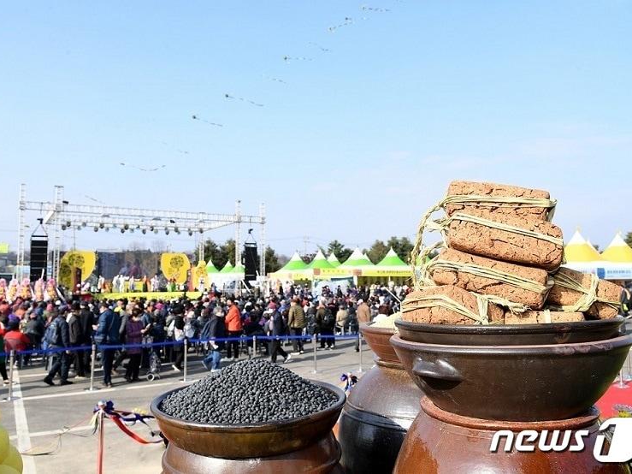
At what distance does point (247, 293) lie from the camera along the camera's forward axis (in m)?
32.2

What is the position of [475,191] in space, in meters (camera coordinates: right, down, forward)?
(0.71, -0.20, 2.25)

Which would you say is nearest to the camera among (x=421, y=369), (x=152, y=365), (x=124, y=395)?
(x=421, y=369)

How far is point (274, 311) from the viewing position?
584 inches

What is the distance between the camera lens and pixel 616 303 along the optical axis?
7.06 ft

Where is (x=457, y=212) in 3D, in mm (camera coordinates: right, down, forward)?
(633, -108, 2249)

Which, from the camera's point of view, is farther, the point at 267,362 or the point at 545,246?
the point at 267,362

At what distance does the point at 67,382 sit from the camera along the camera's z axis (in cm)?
1129

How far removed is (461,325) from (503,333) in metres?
0.16

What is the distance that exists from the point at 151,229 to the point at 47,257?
30.4ft

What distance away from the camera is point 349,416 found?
350 centimetres

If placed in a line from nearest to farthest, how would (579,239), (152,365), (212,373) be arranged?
(212,373)
(152,365)
(579,239)

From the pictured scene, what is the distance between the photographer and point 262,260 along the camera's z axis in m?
38.6

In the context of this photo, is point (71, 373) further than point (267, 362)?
Yes

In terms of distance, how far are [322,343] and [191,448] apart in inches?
600

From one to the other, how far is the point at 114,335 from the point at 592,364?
438 inches

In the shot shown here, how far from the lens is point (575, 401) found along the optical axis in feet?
6.33

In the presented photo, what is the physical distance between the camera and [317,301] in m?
21.1

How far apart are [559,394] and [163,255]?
3305 centimetres

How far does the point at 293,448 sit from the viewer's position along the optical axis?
7.93 feet

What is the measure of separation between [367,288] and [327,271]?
3.22m

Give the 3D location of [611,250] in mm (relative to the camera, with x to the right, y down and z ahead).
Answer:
(15016, 676, 25730)
